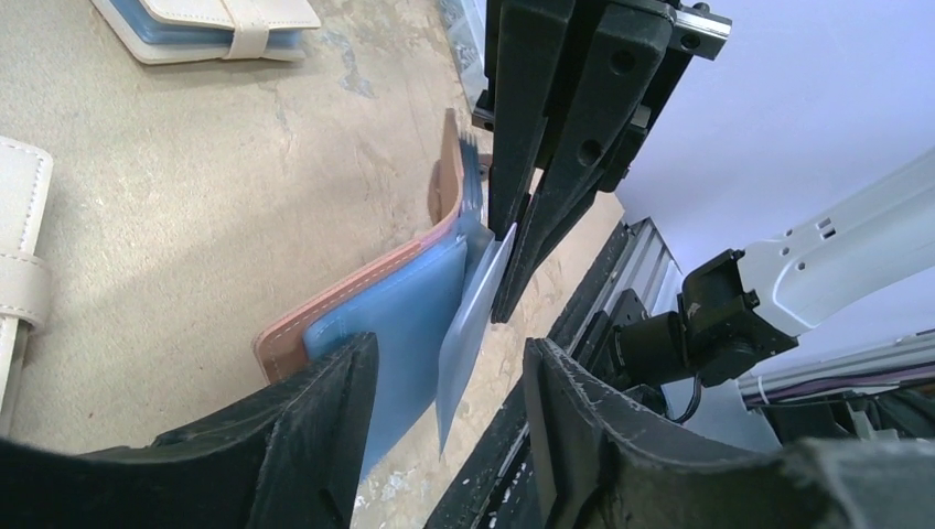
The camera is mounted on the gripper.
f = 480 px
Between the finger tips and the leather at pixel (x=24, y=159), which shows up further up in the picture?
the leather at pixel (x=24, y=159)
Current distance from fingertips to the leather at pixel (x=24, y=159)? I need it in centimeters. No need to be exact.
16 cm
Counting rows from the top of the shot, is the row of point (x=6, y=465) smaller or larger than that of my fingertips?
larger
